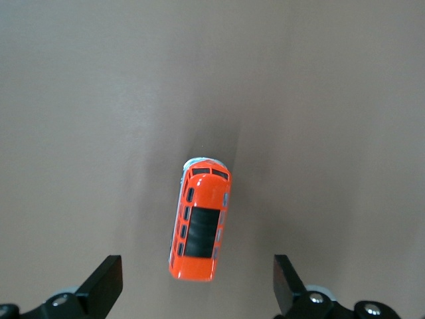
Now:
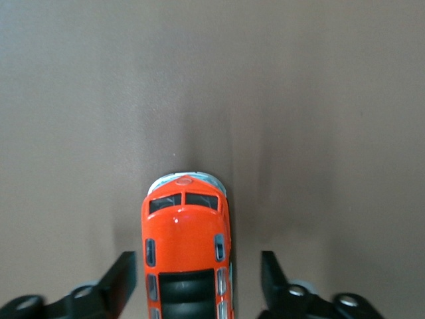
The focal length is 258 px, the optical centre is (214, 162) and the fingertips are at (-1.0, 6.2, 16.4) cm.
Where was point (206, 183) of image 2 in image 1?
[221, 166]
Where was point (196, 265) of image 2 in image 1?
[212, 206]
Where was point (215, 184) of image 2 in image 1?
[225, 168]
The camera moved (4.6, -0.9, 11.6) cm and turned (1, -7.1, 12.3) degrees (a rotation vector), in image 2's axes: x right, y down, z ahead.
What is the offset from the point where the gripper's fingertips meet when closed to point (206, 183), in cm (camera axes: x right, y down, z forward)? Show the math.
Same point in image 1: (221, 166)
Lens distortion: small
Without the rotation = (221, 166) rotated by (-1, 7.1, -12.3) degrees = (254, 165)
Shift in x = 254 - 206 = 48 px
Pixels from centre = 254 - 214 = 40 px
Depth = (focal length × move right - pixels from centre × move ahead) / shift = (258 × 4.6 - 40 × 11.6) / 48 = (1186.8 - 464) / 48 = 722.8 / 48 = 15.1 cm
Right of the camera = (x - centre x) × depth / focal length = (206 - 214) × 15.1 / 258 = -0.5 cm
Down from the camera = (y - centre y) × depth / focal length = (183 - 162) × 15.1 / 258 = 1.2 cm
From the fingertips = (right, down, depth) - fingertips = (-0.5, 1.2, 15.1) - (-1.0, 6.2, 16.4) = (0.5, -5.0, -1.3) cm
Between the fingers? no
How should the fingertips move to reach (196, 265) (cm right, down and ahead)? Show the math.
Same point in image 1: (212, 206)
Lens distortion: small
Without the rotation = (212, 206) rotated by (-1, 7.1, -12.3) degrees = (254, 207)
Shift in x = 254 - 196 = 58 px
Pixels from centre = 254 - 214 = 40 px
Depth = (focal length × move right - pixels from centre × move ahead) / shift = (258 × 4.6 - 40 × 11.6) / 58 = (1186.8 - 464) / 58 = 722.8 / 58 = 12.5 cm
Right of the camera = (x - centre x) × depth / focal length = (196 - 214) × 12.5 / 258 = -0.9 cm
Down from the camera = (y - centre y) × depth / focal length = (265 - 162) × 12.5 / 258 = 5.0 cm
From the fingertips = (right, down, depth) - fingertips = (-0.9, 5.0, 12.5) - (-1.0, 6.2, 16.4) = (0.1, -1.2, -3.9) cm
Between the fingers? maybe
